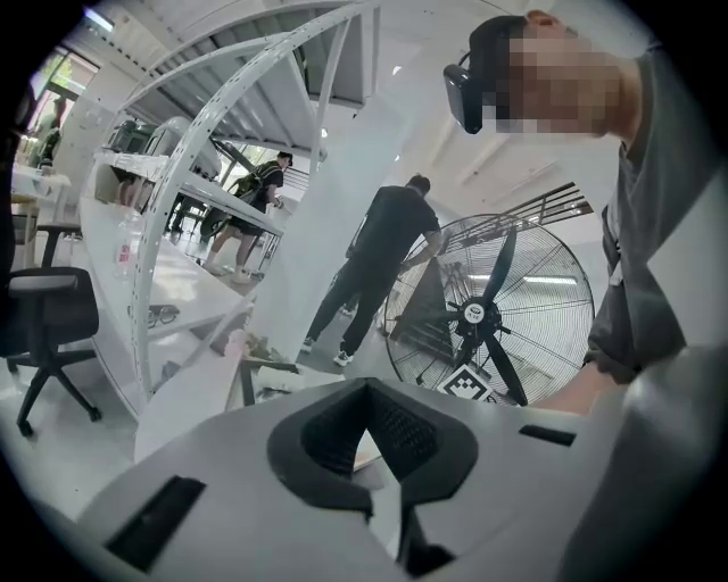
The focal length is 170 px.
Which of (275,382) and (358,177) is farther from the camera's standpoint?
(358,177)

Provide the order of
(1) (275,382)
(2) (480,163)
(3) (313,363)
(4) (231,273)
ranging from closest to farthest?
1. (1) (275,382)
2. (3) (313,363)
3. (4) (231,273)
4. (2) (480,163)

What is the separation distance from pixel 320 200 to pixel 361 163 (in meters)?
0.232

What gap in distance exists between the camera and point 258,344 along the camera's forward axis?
360 mm

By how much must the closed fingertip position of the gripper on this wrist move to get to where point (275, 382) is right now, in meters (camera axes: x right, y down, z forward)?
(-0.170, 0.115, 0.163)

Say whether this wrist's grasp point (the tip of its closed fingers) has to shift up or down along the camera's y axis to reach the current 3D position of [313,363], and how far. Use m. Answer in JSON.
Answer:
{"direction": "down", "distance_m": 0.473}

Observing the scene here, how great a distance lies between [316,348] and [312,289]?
2.957 ft

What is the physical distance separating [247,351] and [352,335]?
1053 millimetres

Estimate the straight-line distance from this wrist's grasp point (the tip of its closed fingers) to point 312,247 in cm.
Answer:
61.0

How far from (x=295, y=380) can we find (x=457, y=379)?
302 millimetres

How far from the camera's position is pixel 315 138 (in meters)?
0.532

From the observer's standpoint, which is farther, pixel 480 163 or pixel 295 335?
pixel 480 163

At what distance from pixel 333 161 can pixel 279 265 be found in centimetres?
48.1

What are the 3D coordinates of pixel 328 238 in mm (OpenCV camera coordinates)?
(-140, -203, 636)

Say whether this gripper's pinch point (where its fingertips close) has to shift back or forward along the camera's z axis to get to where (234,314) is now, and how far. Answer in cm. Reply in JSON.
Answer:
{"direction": "forward", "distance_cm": 50.6}

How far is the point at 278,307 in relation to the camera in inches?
25.78

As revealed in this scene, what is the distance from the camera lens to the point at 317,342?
145.9 centimetres

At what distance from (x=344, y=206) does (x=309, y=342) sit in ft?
3.322

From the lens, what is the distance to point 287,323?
661 mm

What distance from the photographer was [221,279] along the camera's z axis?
1635mm

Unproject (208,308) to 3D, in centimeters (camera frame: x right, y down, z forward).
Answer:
(-62.8, 7.2, 55.1)

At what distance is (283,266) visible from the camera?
64.1cm

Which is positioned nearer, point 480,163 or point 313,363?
point 313,363

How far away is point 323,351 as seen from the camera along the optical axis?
1.388m

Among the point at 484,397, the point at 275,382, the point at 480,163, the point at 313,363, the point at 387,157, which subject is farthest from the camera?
the point at 480,163

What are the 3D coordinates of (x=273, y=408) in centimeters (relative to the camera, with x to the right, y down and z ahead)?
(-4.1, 5.3, 6.3)

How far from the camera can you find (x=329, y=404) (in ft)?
0.231
